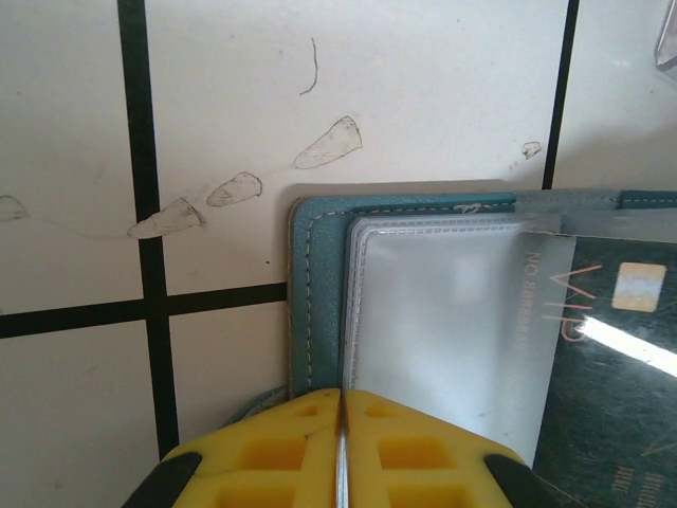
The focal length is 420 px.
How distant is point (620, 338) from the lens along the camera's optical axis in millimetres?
101

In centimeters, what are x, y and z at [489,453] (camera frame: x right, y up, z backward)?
(2.3, -3.0, -6.4)

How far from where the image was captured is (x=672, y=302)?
0.317 feet

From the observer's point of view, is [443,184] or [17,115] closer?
[17,115]

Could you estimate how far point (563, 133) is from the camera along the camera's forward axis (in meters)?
0.112

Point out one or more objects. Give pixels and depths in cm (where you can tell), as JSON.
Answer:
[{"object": "card holder", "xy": [317, 286], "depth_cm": 8.5}, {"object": "black card", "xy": [619, 402], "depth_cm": 10.5}, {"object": "frosted clear sleeve", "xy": [444, 318]}]

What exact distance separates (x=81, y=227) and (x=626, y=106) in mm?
142

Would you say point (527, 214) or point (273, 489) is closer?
point (273, 489)

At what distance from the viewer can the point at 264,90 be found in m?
0.076

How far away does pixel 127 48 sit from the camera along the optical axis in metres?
0.065

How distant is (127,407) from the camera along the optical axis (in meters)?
0.078

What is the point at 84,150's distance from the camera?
66 millimetres

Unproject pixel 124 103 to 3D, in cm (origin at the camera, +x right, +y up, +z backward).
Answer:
(-3.4, 2.5, -6.7)

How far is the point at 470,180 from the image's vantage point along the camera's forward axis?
0.332 ft

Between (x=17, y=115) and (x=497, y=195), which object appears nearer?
(x=17, y=115)

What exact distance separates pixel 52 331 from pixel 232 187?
1.53 inches

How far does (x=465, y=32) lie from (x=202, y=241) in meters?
0.072

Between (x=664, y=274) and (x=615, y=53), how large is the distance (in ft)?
0.202
